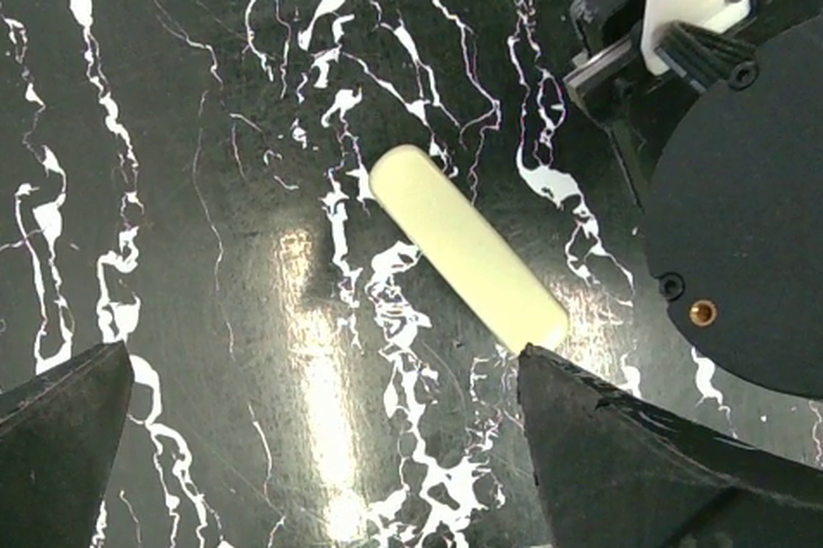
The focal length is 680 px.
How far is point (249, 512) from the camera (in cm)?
34.3
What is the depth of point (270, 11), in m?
0.317
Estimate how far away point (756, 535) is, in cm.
6.6
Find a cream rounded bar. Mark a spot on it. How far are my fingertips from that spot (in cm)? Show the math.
Where the fingertips would meet: at (318, 356), depth ≈ 14.9 cm
Cream rounded bar: at (441, 223), depth ≈ 27.4 cm
Forward = object depth - fingertip depth = 27.4 - 14.9 = 12.5 cm
Right of the fingertips ≈ 4.8 cm
Down from the fingertips ≈ -3.8 cm
Straight-line distance = √(forward² + right² + down²) = √(12.5² + 4.8² + (-3.8)²) = 13.9 cm
